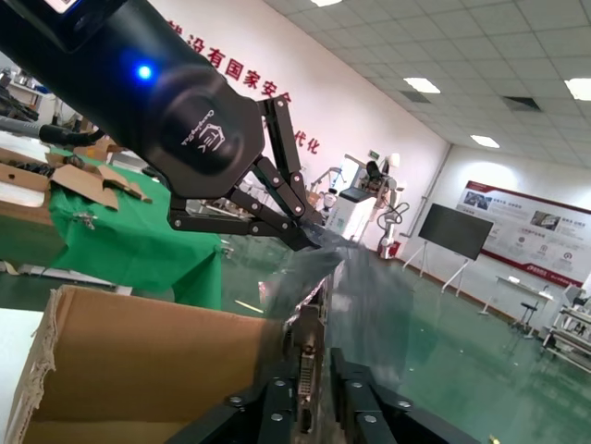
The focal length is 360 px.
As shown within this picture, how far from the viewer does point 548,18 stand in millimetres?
3778

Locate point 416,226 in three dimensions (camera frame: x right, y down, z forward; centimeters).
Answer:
(265.7, 9.2, 793.6)

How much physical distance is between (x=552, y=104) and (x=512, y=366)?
3.718 metres

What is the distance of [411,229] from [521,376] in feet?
14.041

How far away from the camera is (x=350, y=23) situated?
17.857ft

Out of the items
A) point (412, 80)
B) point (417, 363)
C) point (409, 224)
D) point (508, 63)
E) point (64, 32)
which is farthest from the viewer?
point (409, 224)

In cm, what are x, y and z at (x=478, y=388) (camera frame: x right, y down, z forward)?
(160.8, 145.8, 313.4)

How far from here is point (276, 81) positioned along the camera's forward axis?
20.384 feet

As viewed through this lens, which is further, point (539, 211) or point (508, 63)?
point (539, 211)

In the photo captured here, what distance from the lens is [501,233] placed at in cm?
677.7

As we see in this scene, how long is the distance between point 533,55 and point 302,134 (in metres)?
3.612

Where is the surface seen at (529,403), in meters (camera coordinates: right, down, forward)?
(2.144, 1.667, 3.262)

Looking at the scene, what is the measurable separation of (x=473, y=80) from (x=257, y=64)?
133.83 inches

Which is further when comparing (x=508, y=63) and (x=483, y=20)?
(x=508, y=63)

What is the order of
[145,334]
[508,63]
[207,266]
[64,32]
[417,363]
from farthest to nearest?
[508,63], [417,363], [207,266], [145,334], [64,32]

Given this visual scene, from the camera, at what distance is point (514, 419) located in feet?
9.211

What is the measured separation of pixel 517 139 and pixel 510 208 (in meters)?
1.290

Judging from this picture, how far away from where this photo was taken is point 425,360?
3264mm

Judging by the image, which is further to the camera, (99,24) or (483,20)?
(483,20)

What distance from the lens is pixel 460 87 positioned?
5828mm

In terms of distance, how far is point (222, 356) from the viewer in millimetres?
475

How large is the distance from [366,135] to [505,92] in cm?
256.4

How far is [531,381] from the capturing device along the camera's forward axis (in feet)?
12.852
